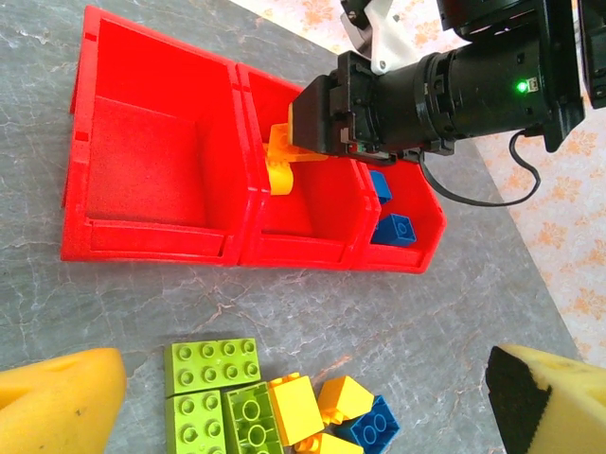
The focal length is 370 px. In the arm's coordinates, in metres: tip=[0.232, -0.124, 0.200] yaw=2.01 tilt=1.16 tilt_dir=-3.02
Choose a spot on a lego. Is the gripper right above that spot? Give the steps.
Lego: at (251, 426)
Spot straight below the gripper: (120, 434)
Offset right in the image ≈ 0.077 m
Offset up in the image ≈ 0.007 m
Image right, in the arm's axes = (cos(yaw), sin(yaw)) = (cos(2.01), sin(2.01)) = (-0.425, 0.905)
Image up, in the arm's axes = (-sin(yaw), cos(yaw)) = (-0.905, -0.425)
Move = offset right × image right + offset up × image up = 0.077 × (-0.425, 0.905) + 0.007 × (-0.905, -0.425) = (-0.039, 0.067) m
Goal = tip + move = (0.232, -0.124) + (-0.039, 0.067) = (0.193, -0.057) m
Length of the move = √((-0.039)² + 0.067²) = 0.078 m
Lined up (within 0.02 m)? 0.078 ≥ 0.02, so no
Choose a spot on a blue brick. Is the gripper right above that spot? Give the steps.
Blue brick: at (371, 430)
Spot straight below the gripper: (120, 434)
Offset right in the image ≈ 0.190 m
Offset up in the image ≈ 0.011 m
Image right, in the arm's axes = (cos(yaw), sin(yaw)) = (cos(2.01), sin(2.01)) = (-0.425, 0.905)
Image up, in the arm's axes = (-sin(yaw), cos(yaw)) = (-0.905, -0.425)
Move = offset right × image right + offset up × image up = 0.190 × (-0.425, 0.905) + 0.011 × (-0.905, -0.425) = (-0.091, 0.167) m
Goal = tip + move = (0.232, -0.124) + (-0.091, 0.167) = (0.141, 0.043) m
Length of the move = √((-0.091)² + 0.167²) = 0.190 m
Lined up (within 0.02 m)? 0.190 ≥ 0.02, so no
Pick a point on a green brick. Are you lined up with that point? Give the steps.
Green brick: at (196, 366)
Spot straight below the gripper: (120, 434)
Offset right in the image ≈ 0.033 m
Offset up in the image ≈ 0.041 m
Image right, in the arm's axes = (cos(yaw), sin(yaw)) = (cos(2.01), sin(2.01)) = (-0.425, 0.905)
Image up, in the arm's axes = (-sin(yaw), cos(yaw)) = (-0.905, -0.425)
Move = offset right × image right + offset up × image up = 0.033 × (-0.425, 0.905) + 0.041 × (-0.905, -0.425) = (-0.051, 0.012) m
Goal = tip + move = (0.232, -0.124) + (-0.051, 0.012) = (0.181, -0.112) m
Length of the move = √((-0.051)² + 0.012²) = 0.052 m
Lined up (within 0.02 m)? 0.052 ≥ 0.02, so no
